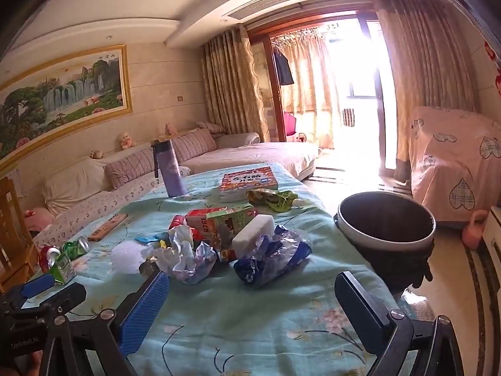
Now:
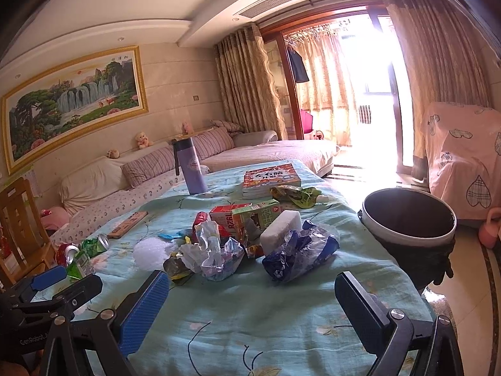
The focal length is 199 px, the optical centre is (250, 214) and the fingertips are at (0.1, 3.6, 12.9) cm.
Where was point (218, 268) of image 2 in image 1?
[190, 272]
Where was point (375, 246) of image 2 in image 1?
[350, 250]
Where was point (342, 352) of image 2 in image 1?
[313, 357]
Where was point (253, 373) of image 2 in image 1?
out of view
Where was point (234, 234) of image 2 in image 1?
[209, 238]
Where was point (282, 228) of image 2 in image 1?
[253, 233]
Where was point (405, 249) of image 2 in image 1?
[382, 253]
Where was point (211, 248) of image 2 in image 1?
[183, 252]
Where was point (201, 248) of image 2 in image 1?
[174, 253]
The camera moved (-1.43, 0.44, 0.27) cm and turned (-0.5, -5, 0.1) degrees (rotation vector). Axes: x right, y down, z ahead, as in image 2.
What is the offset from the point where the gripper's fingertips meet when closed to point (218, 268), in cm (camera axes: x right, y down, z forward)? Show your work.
Match in image 1: (190, 272)
Lens distortion: small
Corrected for the turn = (190, 272) rotated by (0.5, 5, -0.1) degrees = (209, 269)
Shift in x = 209 - 218 = -9 px, too small to triangulate
Estimated depth ≈ 23.2 cm
Right of the camera ≈ -3.9 cm
Down from the camera ≈ 6.5 cm
From the fingertips = (right, down, depth) - fingertips = (-3.9, 6.5, 23.2) - (0.1, 3.6, 12.9) = (-4.0, 2.9, 10.3) cm
Would closing now pinch that exact spot? no
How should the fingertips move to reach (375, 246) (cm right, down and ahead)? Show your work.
Match in image 1: (350, 250)
Lens distortion: too large to triangulate
Estimated depth ≈ 24.8 cm
Right of the camera ≈ 18.3 cm
Down from the camera ≈ 4.7 cm
From the fingertips = (right, down, depth) - fingertips = (18.3, 4.7, 24.8) - (0.1, 3.6, 12.9) = (18.2, 1.1, 11.9) cm
Would closing now pinch that exact spot? no
